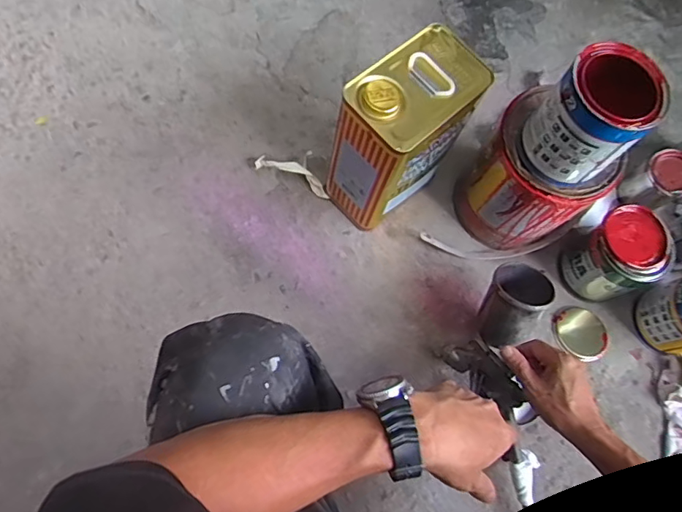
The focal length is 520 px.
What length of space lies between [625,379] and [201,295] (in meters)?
0.629

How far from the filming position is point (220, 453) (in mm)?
359

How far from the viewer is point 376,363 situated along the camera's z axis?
0.755 metres

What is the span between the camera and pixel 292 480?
36.1 cm

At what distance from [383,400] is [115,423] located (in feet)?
1.656

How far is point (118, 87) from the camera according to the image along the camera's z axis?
0.851 metres

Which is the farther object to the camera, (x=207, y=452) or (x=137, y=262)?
(x=137, y=262)

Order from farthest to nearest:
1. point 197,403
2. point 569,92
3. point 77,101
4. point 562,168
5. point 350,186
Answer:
point 77,101 > point 350,186 > point 562,168 > point 569,92 > point 197,403

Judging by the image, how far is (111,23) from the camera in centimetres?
88.3

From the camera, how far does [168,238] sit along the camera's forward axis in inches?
31.54

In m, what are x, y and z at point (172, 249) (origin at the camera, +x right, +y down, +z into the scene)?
(-0.255, -0.009, 0.798)

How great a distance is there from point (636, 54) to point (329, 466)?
48.6cm

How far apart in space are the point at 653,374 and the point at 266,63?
76.9cm

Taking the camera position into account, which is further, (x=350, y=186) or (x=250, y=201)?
(x=250, y=201)

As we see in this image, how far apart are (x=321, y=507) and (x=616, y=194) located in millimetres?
673

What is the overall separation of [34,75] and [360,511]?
0.837 m

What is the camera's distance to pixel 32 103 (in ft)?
2.802

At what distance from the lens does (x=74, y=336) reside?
76.9cm

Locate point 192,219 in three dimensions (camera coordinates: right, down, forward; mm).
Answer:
(-226, -55, 805)

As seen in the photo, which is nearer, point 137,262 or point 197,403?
point 197,403

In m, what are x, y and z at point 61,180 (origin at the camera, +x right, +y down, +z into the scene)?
(-0.432, -0.117, 0.824)

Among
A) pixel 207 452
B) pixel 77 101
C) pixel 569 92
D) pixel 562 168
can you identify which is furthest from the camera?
pixel 77 101

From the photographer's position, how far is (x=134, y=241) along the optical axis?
0.801m
